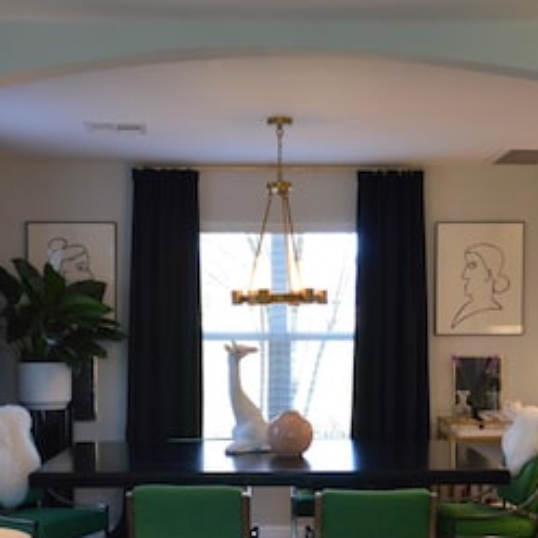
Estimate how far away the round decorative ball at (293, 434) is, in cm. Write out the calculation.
Opposite edges: (291, 410), (291, 458)
Real size ≈ 24.2 cm
Apparent size = 458 − 410 = 48 px
Focal length ≈ 1010 px
Depth = focal length × real size / apparent size = 1010 × 24.2 / 48 = 509.2 cm
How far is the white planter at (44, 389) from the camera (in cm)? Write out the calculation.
Opposite edges: (17, 386), (72, 386)
Real size ≈ 33.7 cm
Apparent size = 72 − 17 = 55 px
Depth = focal length × real size / apparent size = 1010 × 33.7 / 55 = 618.9 cm
